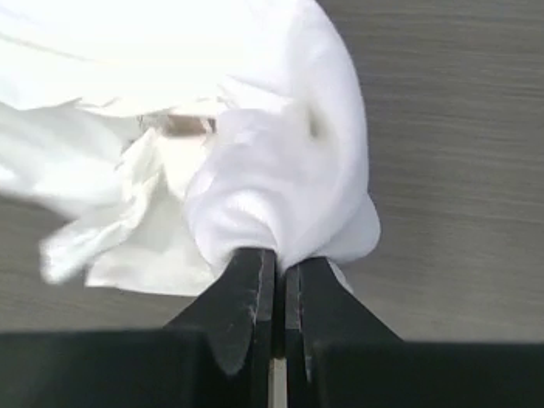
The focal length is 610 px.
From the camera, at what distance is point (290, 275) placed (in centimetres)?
11.3

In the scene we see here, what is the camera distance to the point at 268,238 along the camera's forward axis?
131mm

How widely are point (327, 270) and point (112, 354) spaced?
0.083 metres

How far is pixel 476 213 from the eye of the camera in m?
0.494

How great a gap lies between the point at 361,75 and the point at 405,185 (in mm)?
113

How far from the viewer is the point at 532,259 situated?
0.473 meters

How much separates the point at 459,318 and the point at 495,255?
2.30 inches

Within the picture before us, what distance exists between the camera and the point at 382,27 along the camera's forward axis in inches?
21.95

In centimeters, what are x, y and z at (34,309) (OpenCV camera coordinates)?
(-22.3, 9.9, 58.3)

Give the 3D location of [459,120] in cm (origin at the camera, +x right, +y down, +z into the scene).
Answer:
(16.2, -7.2, 51.6)

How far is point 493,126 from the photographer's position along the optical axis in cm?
50.7

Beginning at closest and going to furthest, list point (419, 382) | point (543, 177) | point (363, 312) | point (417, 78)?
1. point (419, 382)
2. point (363, 312)
3. point (543, 177)
4. point (417, 78)

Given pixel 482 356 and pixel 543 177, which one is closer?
pixel 482 356

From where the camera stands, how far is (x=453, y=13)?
1.776 ft

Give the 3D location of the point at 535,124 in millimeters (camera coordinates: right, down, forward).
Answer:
(221, -66, 497)

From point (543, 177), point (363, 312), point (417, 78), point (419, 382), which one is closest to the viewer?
point (419, 382)

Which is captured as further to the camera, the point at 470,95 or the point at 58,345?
the point at 470,95

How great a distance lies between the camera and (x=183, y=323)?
89mm

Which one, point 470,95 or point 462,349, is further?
point 470,95

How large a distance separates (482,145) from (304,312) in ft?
1.483

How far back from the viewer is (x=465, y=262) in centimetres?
48.7

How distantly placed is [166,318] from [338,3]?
0.335 meters

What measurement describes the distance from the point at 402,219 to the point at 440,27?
18.3 cm
